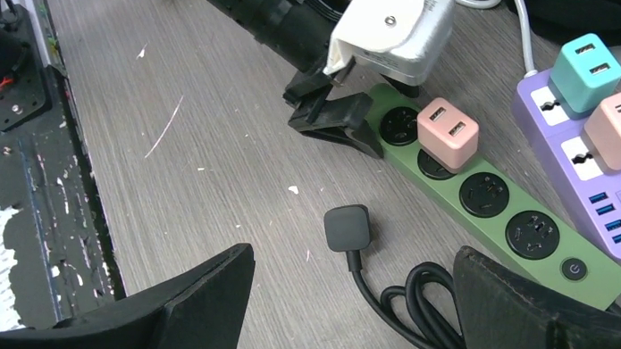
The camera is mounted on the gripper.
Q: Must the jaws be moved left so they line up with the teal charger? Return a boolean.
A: False
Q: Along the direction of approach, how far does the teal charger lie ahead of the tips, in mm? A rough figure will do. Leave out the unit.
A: 151
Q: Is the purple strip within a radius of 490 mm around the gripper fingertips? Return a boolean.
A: True
